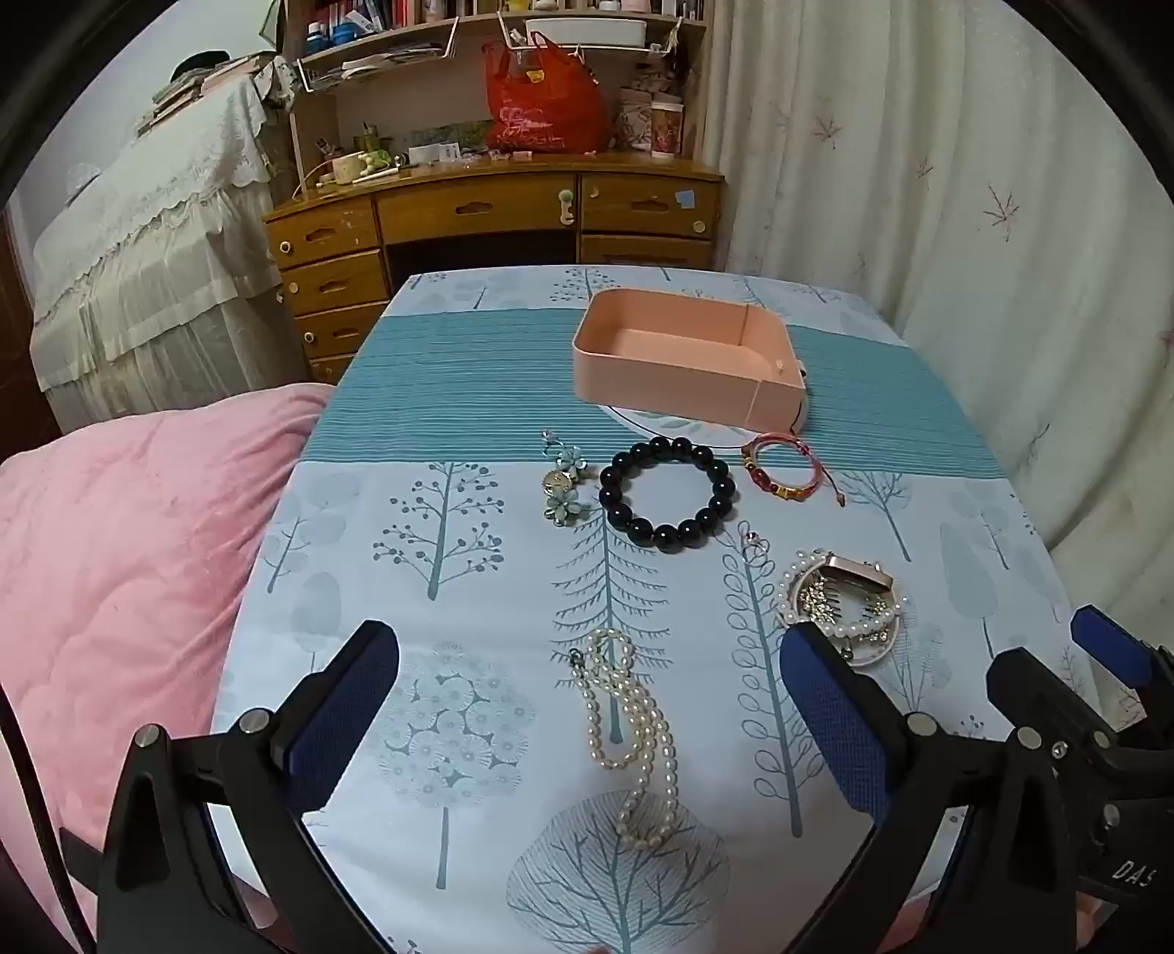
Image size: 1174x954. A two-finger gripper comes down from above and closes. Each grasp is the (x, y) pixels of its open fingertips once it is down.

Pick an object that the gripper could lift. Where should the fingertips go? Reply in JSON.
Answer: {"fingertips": [[568, 338], [614, 342]]}

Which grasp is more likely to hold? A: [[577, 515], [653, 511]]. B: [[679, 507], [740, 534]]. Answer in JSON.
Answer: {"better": "B", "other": "blocked"}

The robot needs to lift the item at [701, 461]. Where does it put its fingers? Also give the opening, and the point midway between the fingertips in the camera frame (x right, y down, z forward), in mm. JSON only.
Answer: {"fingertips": [[594, 480], [723, 534]], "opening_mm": 90, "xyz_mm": [46, 5, 282]}

